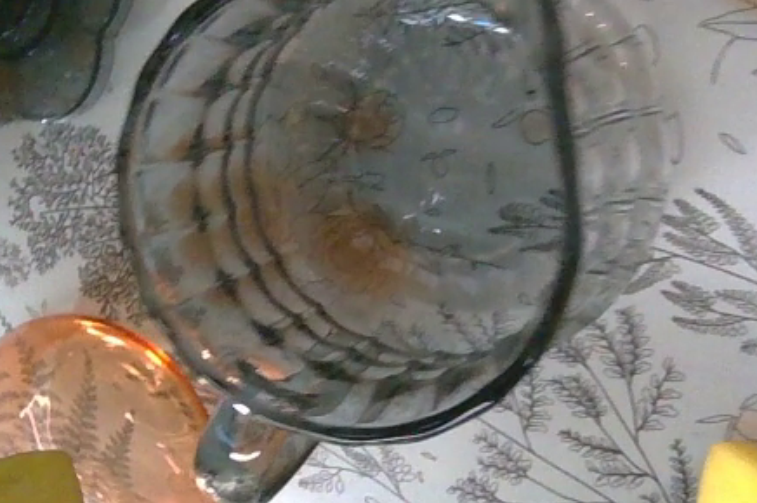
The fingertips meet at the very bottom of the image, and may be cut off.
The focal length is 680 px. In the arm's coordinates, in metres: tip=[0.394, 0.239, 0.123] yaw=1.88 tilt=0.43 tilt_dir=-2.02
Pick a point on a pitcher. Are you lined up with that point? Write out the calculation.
Pitcher: at (360, 188)
Spot straight below the gripper: (420, 429)
Offset right in the image: about -0.042 m
Offset up in the image: about 0.029 m
Image right, in the arm's axes = (cos(yaw), sin(yaw)) = (cos(1.88), sin(1.88)) = (-0.304, 0.953)
Image up, in the arm's axes = (-sin(yaw), cos(yaw)) = (-0.953, -0.304)
Move = offset right * image right + offset up * image up = -0.042 * (-0.304, 0.953) + 0.029 * (-0.953, -0.304) = (-0.015, -0.049) m
Goal = tip + move = (0.394, 0.239) + (-0.015, -0.049) = (0.379, 0.190) m
Distance to move = sqrt((-0.015)^2 + (-0.049)^2) = 0.051 m
Lined up (within 0.02 m)? 0.051 >= 0.02, so no
